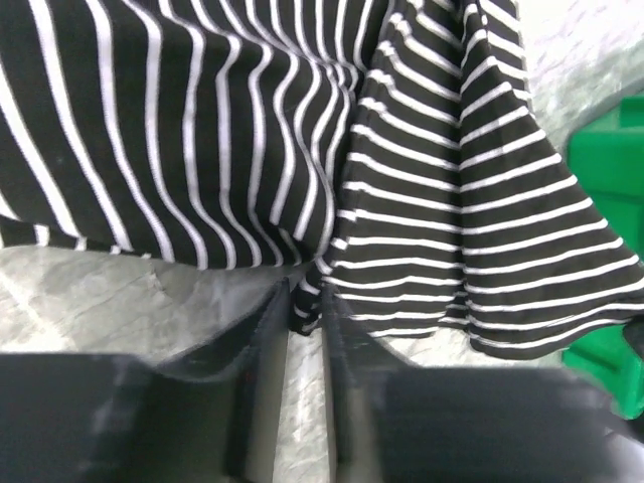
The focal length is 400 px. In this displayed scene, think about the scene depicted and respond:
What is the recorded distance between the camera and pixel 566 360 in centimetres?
34.8

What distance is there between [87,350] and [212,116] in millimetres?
91

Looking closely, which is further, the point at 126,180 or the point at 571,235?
the point at 571,235

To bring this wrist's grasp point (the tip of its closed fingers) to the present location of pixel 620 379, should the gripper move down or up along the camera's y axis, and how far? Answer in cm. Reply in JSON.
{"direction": "down", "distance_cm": 8.8}

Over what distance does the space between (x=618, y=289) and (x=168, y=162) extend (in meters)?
0.178

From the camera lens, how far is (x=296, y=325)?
0.510ft

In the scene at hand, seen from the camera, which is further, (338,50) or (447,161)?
(447,161)

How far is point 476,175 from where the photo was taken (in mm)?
158

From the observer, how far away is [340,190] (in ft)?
0.452

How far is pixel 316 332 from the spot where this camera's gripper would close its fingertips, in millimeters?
45

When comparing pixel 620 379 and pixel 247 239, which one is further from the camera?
pixel 620 379

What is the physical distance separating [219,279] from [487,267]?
109mm

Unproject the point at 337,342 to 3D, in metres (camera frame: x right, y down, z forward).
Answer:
(0.004, 0.022, 0.089)

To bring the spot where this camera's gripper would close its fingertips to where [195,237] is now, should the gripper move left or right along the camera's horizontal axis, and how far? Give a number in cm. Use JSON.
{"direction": "left", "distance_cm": 3.1}

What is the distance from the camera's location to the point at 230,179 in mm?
122

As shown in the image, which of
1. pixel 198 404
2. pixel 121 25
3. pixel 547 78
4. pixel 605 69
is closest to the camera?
pixel 198 404

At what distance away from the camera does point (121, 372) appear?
0.033m

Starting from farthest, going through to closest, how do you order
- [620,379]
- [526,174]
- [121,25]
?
1. [620,379]
2. [526,174]
3. [121,25]

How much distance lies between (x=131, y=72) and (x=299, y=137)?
5.1 cm

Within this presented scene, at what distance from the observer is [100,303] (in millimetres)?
131

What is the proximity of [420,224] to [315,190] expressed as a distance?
5.5 cm

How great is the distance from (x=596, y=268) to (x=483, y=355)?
0.467ft

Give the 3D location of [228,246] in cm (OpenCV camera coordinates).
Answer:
(-2.9, 0.1, 12.4)

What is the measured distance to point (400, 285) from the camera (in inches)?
6.63

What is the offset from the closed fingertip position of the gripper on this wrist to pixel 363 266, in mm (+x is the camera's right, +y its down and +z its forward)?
(23, -9, 3)

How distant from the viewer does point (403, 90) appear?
14.7 centimetres

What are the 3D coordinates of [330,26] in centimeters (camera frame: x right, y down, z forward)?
(0.3, -7.6, 13.7)
